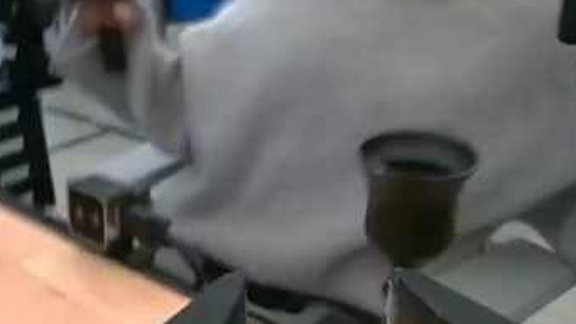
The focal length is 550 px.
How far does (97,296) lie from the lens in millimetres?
368

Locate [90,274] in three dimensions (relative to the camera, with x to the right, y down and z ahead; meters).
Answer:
(-0.147, 0.083, 0.394)

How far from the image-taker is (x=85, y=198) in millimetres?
397

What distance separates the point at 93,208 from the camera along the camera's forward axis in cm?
39.4

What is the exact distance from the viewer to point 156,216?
0.401 m

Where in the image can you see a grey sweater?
(392, 73)

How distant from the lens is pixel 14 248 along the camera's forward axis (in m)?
0.420

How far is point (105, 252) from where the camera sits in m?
0.398

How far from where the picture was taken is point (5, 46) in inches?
28.18

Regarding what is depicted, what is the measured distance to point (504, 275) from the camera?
63.7 centimetres

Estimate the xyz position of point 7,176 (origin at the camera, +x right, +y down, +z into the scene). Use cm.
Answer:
(-40.2, 2.1, 76.1)
